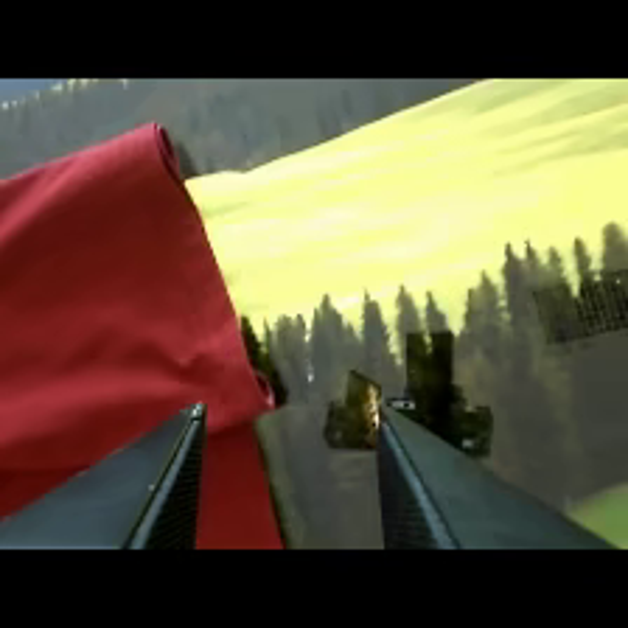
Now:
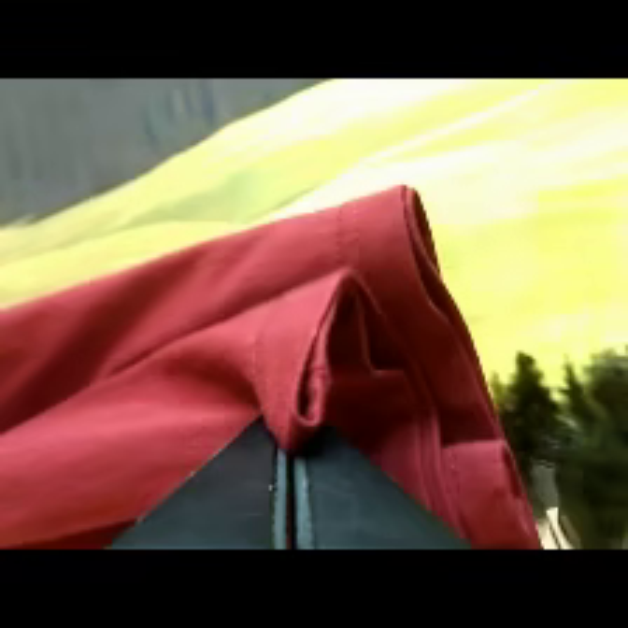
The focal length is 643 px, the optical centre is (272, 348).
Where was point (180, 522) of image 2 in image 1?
on the gripper
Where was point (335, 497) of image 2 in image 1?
on the gripper
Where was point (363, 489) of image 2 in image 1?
on the gripper
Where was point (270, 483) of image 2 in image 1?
on the gripper
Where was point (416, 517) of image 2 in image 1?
on the gripper
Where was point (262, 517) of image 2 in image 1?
on the gripper
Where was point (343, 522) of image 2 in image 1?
on the gripper
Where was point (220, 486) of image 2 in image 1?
on the gripper
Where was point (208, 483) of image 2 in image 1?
on the gripper
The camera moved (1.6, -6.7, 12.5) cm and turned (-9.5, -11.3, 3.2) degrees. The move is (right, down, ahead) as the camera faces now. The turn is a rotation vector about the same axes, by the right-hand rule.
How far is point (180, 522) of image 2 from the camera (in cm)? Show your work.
Match in image 1: it moves with the camera, so can't triangulate
Depth ≈ 10.3 cm
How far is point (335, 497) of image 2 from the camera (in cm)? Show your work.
Match in image 1: it moves with the camera, so can't triangulate
Depth ≈ 11.4 cm
